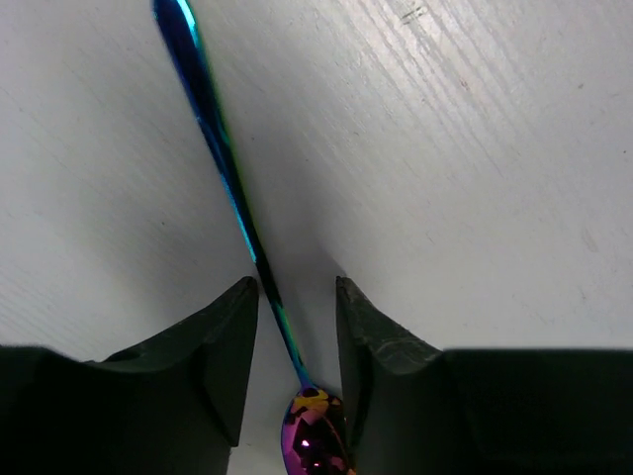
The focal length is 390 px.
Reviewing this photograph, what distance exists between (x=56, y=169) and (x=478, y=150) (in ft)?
0.472

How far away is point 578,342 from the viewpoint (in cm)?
16.2

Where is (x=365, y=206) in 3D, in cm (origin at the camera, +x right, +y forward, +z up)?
(2.0, 13.7, 1.2)

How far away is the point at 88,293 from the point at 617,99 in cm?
20.0

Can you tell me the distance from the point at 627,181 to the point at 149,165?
16.5 cm

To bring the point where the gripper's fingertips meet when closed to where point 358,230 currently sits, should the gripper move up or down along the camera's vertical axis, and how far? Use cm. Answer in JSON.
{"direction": "up", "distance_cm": 2.1}

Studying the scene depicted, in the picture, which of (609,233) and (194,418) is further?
(609,233)

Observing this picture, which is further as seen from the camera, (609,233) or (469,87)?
(609,233)

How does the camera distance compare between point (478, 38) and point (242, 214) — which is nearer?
point (478, 38)

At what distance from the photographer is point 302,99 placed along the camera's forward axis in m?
0.122

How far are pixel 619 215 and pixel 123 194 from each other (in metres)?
0.178

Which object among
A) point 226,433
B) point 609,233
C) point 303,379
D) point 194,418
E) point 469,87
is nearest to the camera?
point 194,418

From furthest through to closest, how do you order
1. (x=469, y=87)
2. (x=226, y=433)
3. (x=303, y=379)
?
1. (x=303, y=379)
2. (x=469, y=87)
3. (x=226, y=433)

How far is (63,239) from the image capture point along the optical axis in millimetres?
144

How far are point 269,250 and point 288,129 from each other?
4.5 centimetres

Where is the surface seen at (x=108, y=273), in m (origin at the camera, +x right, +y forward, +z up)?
(-0.078, 0.150, -0.013)

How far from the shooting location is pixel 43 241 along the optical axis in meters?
0.145

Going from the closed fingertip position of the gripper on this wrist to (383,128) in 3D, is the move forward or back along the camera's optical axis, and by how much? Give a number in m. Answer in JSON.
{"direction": "back", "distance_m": 0.024}

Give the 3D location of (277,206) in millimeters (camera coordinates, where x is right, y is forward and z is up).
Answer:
(-11, 138, 12)

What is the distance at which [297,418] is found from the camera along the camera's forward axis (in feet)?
0.555

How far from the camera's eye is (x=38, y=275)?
0.496 feet

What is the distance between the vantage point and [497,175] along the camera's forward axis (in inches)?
5.21

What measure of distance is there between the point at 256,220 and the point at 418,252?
6.1cm

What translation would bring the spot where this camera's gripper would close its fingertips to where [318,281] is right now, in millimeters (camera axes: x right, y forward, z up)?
(9, 1, 1)

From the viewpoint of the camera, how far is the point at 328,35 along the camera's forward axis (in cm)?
11.5

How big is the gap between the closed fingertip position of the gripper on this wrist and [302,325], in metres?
0.020

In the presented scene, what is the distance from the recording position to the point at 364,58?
0.385ft
